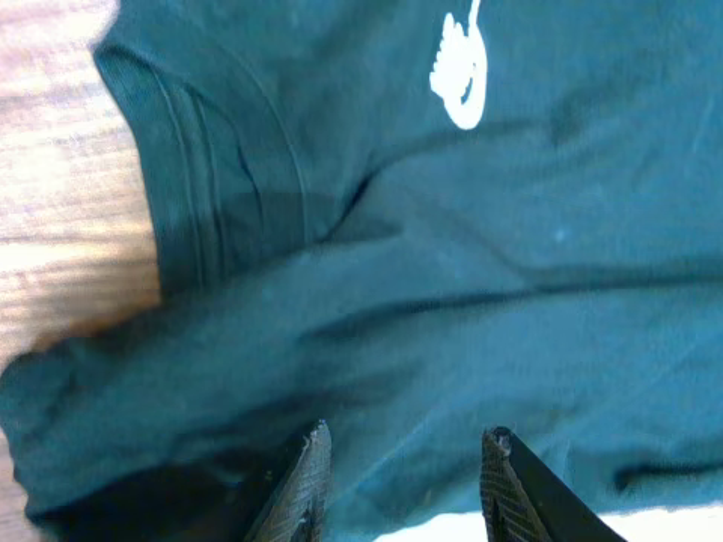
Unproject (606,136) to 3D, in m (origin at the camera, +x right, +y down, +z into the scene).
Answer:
(0.111, -0.061, 0.211)

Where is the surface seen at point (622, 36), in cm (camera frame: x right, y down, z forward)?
(11.6, -10.4, 20.6)

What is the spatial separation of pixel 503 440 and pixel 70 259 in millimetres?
168

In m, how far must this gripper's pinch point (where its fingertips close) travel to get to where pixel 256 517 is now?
0.04

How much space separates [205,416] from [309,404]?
0.134 ft

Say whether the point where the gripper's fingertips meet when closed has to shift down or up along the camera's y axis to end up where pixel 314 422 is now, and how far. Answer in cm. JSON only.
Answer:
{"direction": "down", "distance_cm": 2.9}

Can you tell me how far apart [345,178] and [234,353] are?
82mm

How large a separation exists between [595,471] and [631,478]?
0.90 inches

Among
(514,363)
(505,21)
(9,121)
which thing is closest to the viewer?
(9,121)

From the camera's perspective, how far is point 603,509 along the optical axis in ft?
0.78

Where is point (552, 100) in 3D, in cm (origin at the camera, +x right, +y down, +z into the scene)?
(8.3, -7.4, 20.5)

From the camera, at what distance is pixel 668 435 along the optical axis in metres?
0.24

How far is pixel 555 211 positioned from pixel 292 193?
0.11 metres

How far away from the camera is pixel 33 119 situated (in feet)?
0.58

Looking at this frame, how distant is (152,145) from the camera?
7.25 inches

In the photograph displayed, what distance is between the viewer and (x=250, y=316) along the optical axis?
198 millimetres

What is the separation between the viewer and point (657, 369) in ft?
0.76

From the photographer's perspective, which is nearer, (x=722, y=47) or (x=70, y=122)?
(x=70, y=122)

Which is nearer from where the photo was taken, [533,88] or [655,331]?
[533,88]

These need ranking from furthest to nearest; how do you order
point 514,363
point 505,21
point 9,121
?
point 514,363 → point 505,21 → point 9,121

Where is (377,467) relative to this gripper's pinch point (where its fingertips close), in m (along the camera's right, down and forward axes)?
(-0.001, 0.053, 0.120)

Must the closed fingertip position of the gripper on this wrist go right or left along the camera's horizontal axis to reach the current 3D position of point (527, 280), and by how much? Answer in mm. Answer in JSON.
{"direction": "right", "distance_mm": 67}

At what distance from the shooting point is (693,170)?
220 mm

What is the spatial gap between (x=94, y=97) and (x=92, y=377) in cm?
10.0

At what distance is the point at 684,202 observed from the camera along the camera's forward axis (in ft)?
0.73

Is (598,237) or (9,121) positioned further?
(598,237)

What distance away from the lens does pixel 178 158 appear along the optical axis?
186 millimetres
